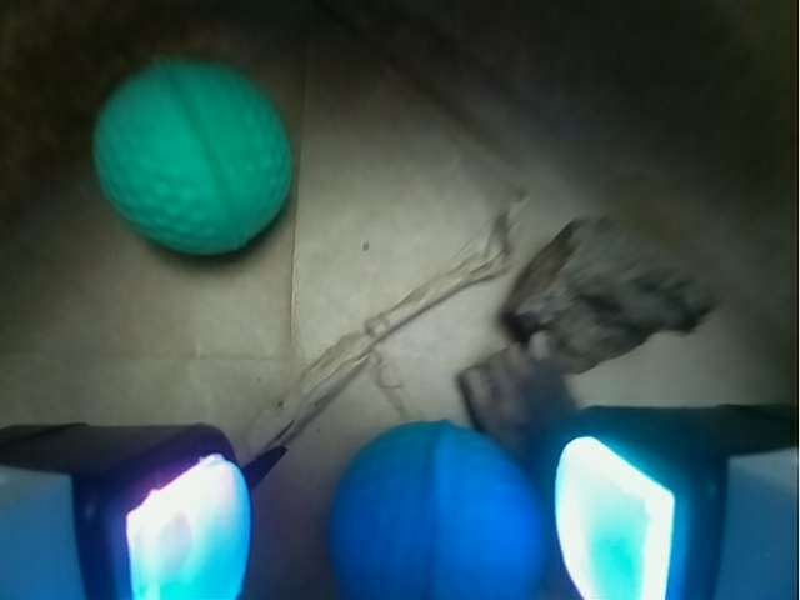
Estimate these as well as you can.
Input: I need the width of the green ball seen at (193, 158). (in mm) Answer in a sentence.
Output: A grasp on the green ball seen at (193, 158) requires a jaw opening of about 38 mm.
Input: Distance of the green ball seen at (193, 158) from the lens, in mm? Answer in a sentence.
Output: From the lens, the green ball seen at (193, 158) is about 74 mm away.
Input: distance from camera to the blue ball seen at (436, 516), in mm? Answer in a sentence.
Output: The depth of the blue ball seen at (436, 516) is 64 mm.
